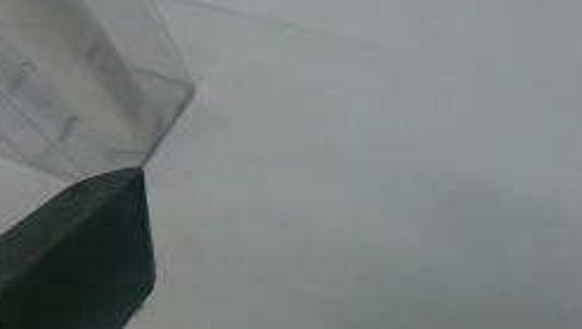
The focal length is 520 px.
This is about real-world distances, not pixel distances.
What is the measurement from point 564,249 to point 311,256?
8.4cm

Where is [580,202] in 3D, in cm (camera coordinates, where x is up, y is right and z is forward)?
(-1.3, 10.0, 16.7)

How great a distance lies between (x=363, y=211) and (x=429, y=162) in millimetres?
31

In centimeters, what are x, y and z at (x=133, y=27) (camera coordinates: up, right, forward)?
(4.8, -5.4, 18.5)

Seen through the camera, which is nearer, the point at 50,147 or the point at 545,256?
the point at 545,256

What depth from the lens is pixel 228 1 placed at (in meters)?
0.253

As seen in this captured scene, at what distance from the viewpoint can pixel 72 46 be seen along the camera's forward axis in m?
0.165

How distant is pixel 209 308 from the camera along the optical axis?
0.576ft

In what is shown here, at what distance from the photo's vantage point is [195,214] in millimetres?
194

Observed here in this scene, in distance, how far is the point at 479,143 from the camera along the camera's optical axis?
0.187m

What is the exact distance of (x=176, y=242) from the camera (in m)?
0.189

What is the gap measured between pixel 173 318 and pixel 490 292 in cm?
10.3

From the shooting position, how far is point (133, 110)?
7.77 inches

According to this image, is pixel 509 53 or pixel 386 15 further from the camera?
pixel 386 15

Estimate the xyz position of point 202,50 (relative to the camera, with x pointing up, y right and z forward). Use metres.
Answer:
(0.052, -0.039, 0.238)

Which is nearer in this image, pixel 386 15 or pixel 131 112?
pixel 131 112

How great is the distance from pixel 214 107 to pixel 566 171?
0.459ft

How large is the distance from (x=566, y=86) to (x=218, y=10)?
16.0 cm

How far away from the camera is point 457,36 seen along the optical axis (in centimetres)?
21.5

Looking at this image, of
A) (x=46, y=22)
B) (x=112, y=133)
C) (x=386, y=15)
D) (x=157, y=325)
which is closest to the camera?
(x=46, y=22)

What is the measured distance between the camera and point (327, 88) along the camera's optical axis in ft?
0.701

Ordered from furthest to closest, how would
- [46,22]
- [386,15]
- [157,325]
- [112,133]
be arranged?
[386,15]
[112,133]
[157,325]
[46,22]

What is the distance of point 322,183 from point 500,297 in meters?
0.073
